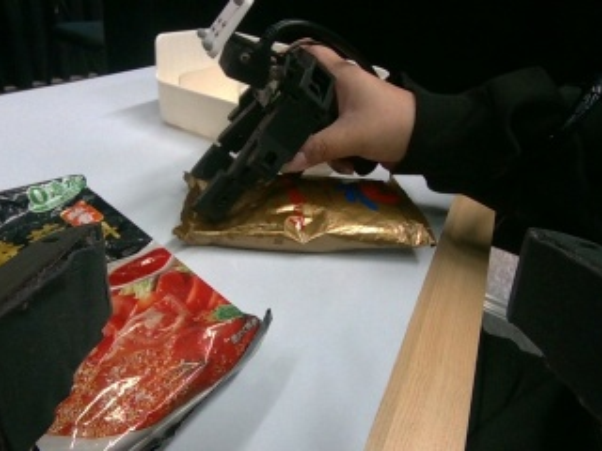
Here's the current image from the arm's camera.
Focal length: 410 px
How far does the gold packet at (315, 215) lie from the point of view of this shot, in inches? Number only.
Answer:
12.1
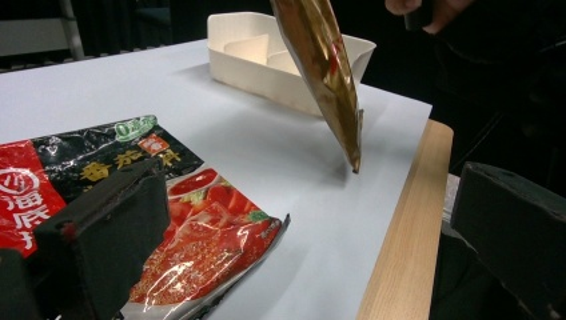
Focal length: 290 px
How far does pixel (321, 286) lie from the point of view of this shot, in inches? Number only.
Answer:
7.7
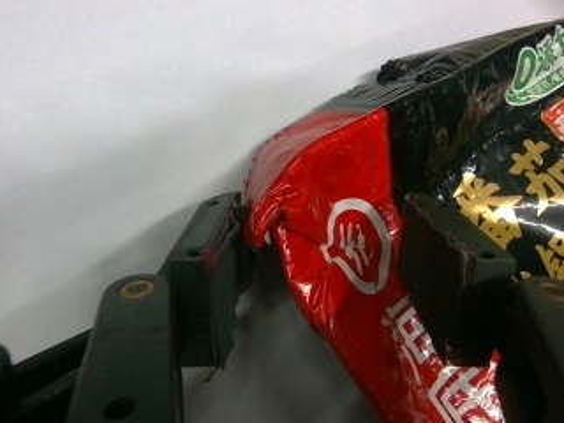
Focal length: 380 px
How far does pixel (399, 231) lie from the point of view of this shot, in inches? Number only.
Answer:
3.6
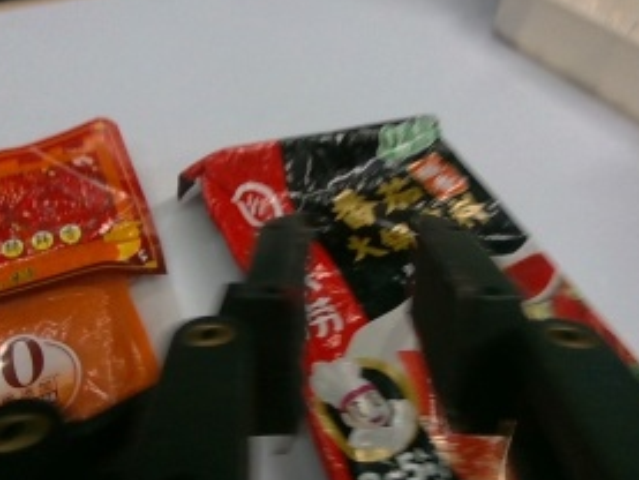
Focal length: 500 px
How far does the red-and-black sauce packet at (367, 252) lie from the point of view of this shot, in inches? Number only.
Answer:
9.1
